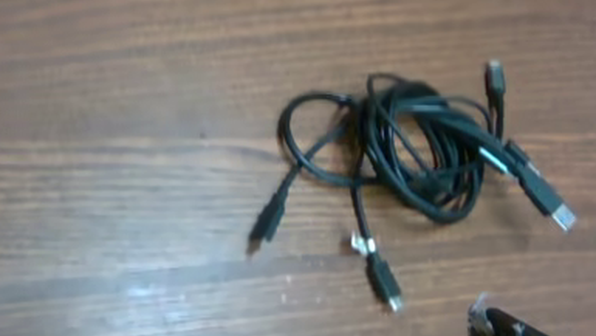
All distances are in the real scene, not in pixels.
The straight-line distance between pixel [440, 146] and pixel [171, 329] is 8.3 in.
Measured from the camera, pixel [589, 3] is 20.1 in away.
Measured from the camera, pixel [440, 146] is 13.8 in away.
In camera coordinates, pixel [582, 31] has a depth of 19.2 in.
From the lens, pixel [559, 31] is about 18.6 in away.
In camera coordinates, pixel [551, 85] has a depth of 17.2 in.
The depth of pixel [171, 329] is 9.5 in.
